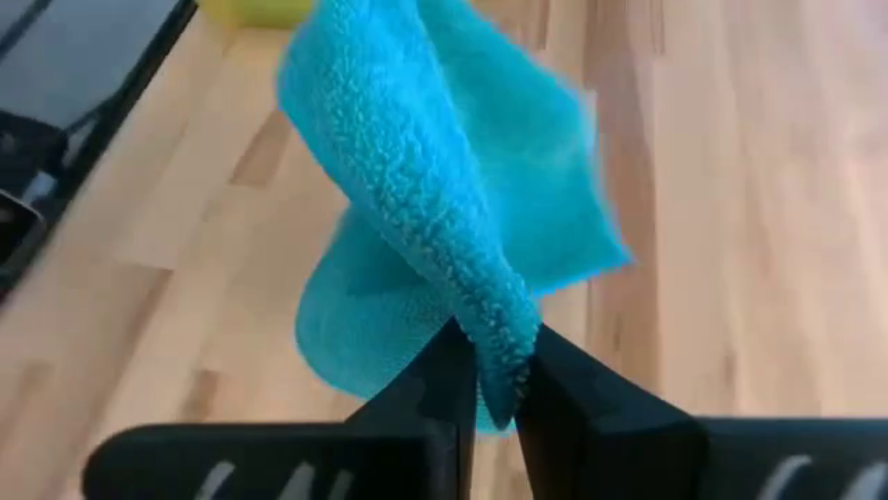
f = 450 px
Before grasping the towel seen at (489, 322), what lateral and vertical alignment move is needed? 0.003 meters to the left, then 0.012 meters up
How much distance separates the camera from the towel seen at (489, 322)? 0.087 meters
